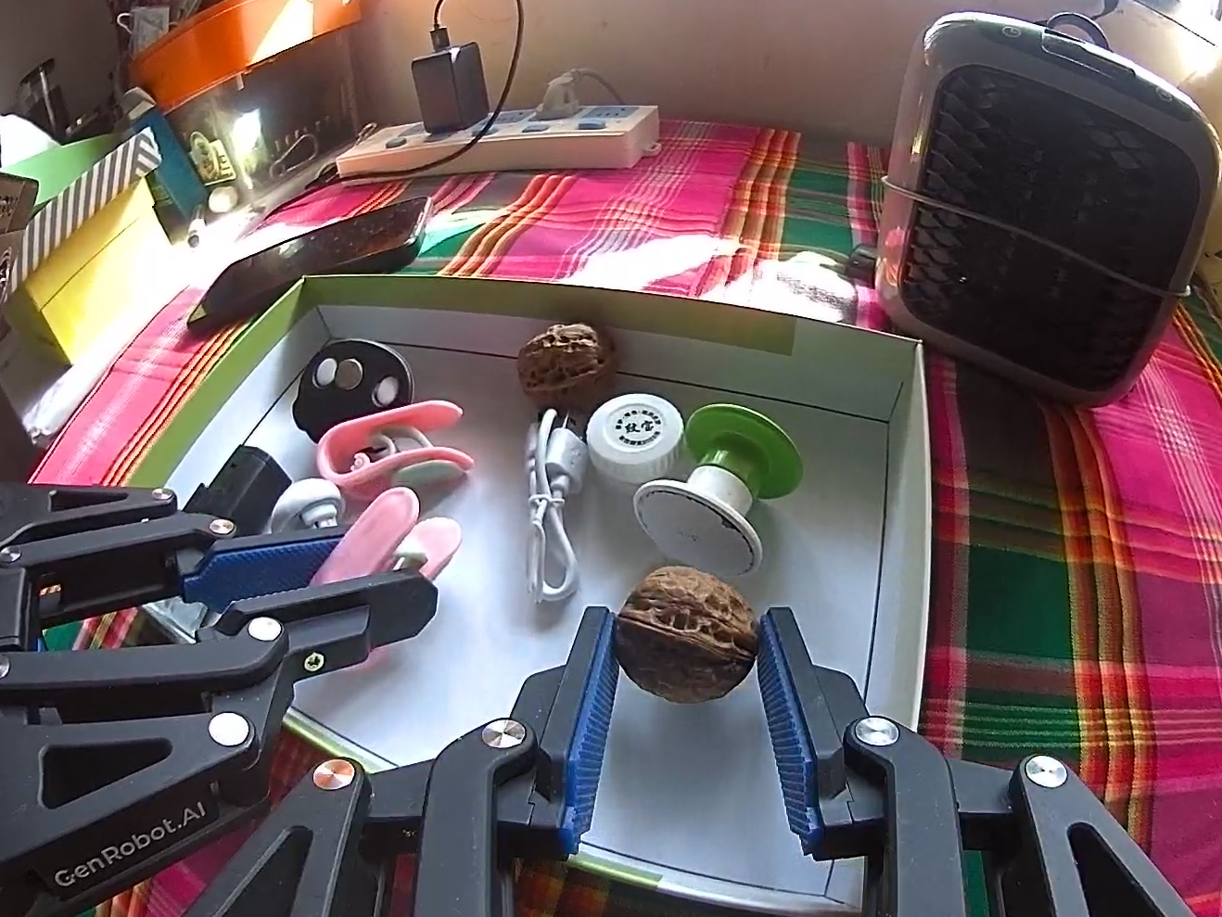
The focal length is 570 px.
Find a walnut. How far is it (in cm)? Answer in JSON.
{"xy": [683, 630], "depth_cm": 11.0}
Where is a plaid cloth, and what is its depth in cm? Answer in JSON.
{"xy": [1141, 597], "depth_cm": 14.0}
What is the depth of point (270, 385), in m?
0.191
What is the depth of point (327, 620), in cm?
10.4
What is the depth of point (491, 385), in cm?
19.5
